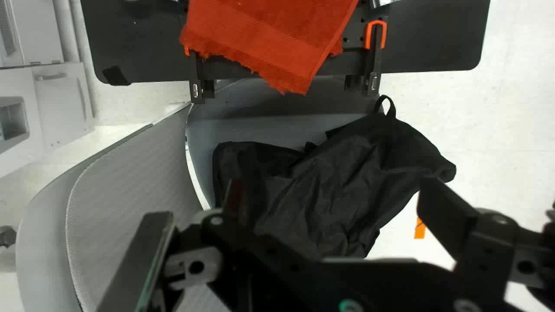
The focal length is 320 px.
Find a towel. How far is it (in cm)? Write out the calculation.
Location: (278, 36)
Edges: (184, 47), (341, 47)
Span in the image = 341 - 184 = 157 px
True span ≈ 22.5 cm
Distance = focal length * true span / span in the image = 320 * 22.5 / 157 = 45.9 cm
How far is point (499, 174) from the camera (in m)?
1.381
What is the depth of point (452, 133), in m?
1.309
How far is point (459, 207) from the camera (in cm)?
11.9
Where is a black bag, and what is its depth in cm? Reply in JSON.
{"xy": [324, 194], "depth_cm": 63.1}
